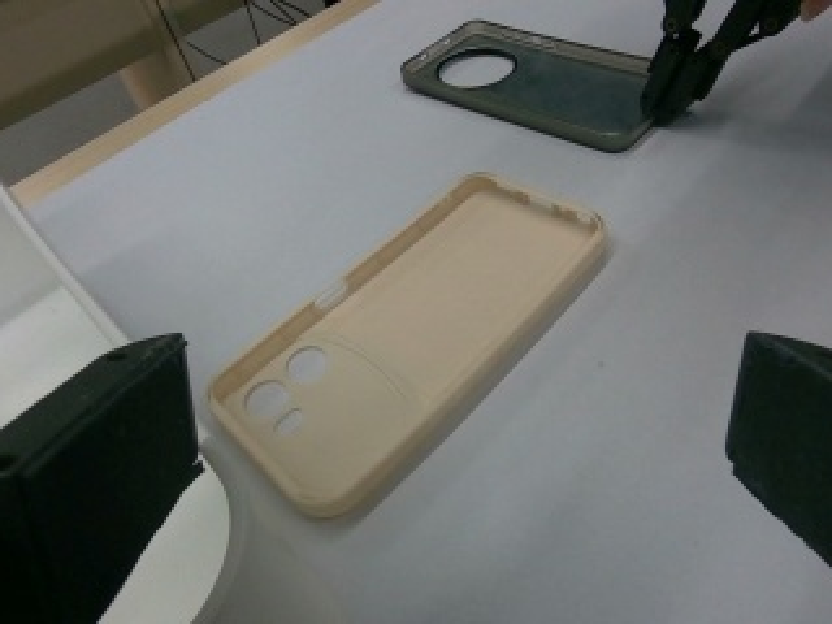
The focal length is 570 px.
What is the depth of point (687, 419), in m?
0.19
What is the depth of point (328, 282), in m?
0.26
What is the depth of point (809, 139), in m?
0.27
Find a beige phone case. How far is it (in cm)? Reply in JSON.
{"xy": [383, 360], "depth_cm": 22.4}
